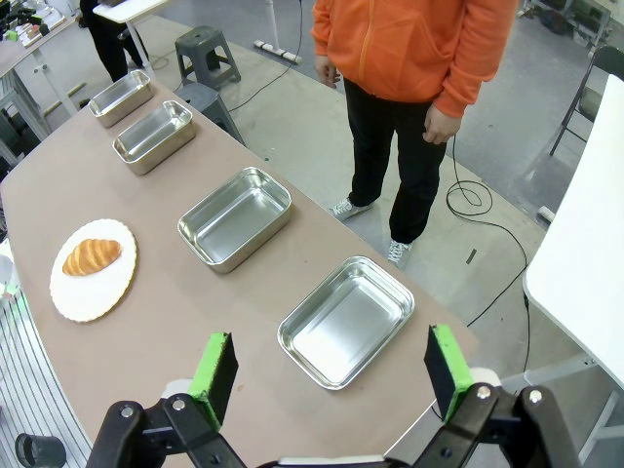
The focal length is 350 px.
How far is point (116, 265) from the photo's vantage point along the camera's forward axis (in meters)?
0.597

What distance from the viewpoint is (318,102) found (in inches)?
84.12

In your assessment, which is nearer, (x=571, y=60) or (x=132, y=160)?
(x=132, y=160)

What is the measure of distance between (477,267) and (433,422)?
2.402ft

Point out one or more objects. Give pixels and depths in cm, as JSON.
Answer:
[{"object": "croissant", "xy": [91, 256], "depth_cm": 59.0}, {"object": "plate", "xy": [93, 297], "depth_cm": 56.9}]

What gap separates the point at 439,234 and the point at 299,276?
48.22 inches

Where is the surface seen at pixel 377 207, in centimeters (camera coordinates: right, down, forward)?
(32.4, -17.1, 171.8)

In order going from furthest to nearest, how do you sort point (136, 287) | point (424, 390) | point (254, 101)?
point (254, 101)
point (136, 287)
point (424, 390)

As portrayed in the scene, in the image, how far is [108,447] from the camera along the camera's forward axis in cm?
6.9

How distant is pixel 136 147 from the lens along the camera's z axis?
74.9 centimetres

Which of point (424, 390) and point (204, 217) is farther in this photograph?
point (204, 217)

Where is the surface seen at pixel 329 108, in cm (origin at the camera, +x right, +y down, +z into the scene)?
(10.4, -83.7, 210.5)

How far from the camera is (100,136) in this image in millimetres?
806

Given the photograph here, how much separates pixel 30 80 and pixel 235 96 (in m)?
3.211

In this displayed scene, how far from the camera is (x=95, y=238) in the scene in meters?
0.631

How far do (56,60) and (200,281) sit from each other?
14.932ft

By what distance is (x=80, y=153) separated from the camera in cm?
78.3

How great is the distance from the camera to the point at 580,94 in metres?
1.480
